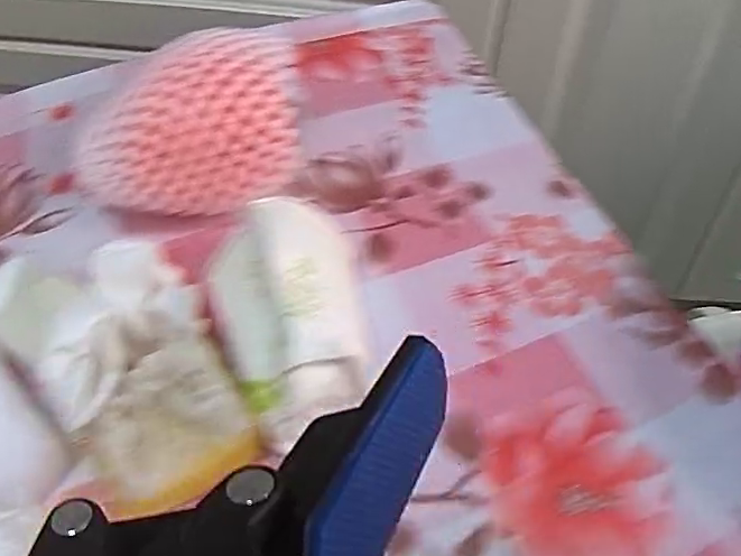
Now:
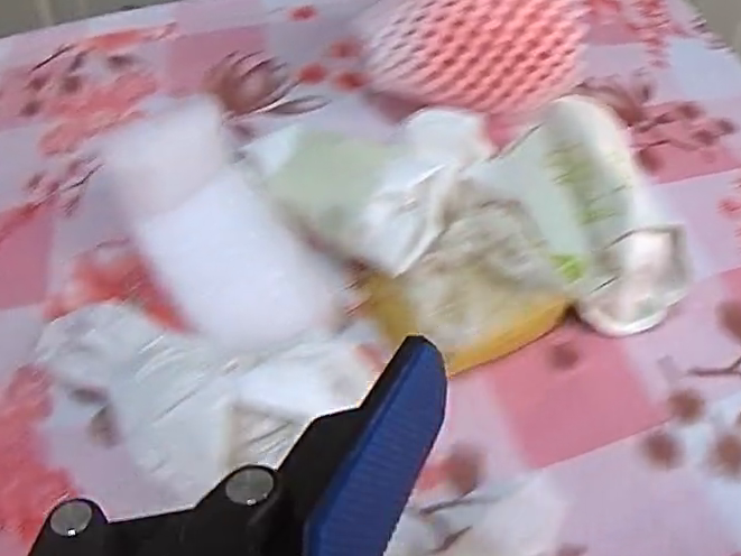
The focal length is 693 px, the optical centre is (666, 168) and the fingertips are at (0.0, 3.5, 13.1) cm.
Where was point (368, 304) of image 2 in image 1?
[85, 444]
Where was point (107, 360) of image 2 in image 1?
out of view
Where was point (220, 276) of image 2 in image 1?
out of view
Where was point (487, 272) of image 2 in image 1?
[170, 414]
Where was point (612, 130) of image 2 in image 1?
[318, 227]
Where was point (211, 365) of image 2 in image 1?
out of view
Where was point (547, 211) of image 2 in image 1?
[247, 329]
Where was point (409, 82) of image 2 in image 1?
[122, 195]
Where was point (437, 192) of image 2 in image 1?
[113, 333]
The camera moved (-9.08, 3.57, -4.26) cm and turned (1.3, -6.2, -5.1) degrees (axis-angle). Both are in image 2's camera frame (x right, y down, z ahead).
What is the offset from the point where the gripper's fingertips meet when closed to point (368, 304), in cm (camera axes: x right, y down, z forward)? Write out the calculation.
In image 1: (85, 444)
Lens distortion: too large to triangulate
Depth ~ 23.0 cm
Right of the camera ~ -10.8 cm
Down from the camera ~ 4.9 cm
From the fingertips = (right, down, depth) - fingertips = (-10.8, 4.9, 23.0) - (0.0, 3.5, 13.1) = (-10.8, 1.4, 9.9) cm
Between the fingers? no
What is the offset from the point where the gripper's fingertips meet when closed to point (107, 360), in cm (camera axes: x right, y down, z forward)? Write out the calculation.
In image 1: out of view, so can't triangulate
Depth ~ 15.8 cm
Right of the camera ~ -17.6 cm
Down from the camera ~ 6.0 cm
From the fingertips = (right, down, depth) - fingertips = (-17.6, 6.0, 15.8) - (0.0, 3.5, 13.1) = (-17.6, 2.5, 2.7) cm
Between the fingers? no
